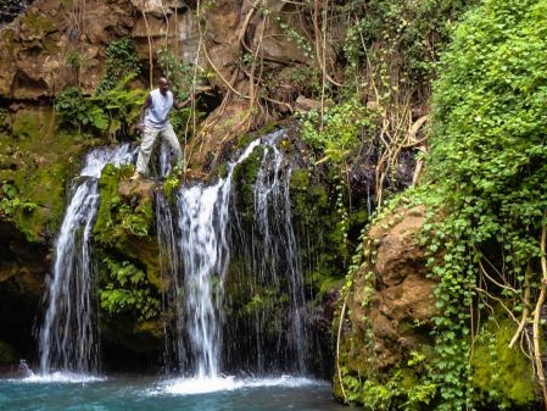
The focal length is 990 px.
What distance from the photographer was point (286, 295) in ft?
40.2

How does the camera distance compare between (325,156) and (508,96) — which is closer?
(508,96)

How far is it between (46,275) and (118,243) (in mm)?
1517

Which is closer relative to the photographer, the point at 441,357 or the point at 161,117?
the point at 441,357

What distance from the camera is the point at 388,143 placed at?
12.4m

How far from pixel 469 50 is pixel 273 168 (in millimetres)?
3249

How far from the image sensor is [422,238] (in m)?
9.23

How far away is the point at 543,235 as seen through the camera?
902 cm

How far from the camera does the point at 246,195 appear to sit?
492 inches

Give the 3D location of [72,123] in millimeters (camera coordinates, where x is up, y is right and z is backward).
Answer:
(1248, -3056, -14815)

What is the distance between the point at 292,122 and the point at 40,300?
435cm

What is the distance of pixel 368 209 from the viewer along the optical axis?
39.0 feet

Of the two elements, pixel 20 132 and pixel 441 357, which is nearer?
pixel 441 357

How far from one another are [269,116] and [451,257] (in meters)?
6.13

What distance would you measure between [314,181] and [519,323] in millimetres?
4141

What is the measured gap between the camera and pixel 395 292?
9.31 m

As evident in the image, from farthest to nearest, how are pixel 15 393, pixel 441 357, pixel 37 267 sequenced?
1. pixel 37 267
2. pixel 15 393
3. pixel 441 357

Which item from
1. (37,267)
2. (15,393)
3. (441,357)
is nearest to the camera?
(441,357)

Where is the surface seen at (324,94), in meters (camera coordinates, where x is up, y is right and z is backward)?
(1.60, 0.72, -14.40)

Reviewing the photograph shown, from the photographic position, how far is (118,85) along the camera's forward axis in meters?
15.1

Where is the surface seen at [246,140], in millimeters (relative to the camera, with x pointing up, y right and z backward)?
(880, -370, -13501)

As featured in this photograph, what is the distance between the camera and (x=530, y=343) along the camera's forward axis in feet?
28.4

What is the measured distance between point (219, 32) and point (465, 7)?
385cm
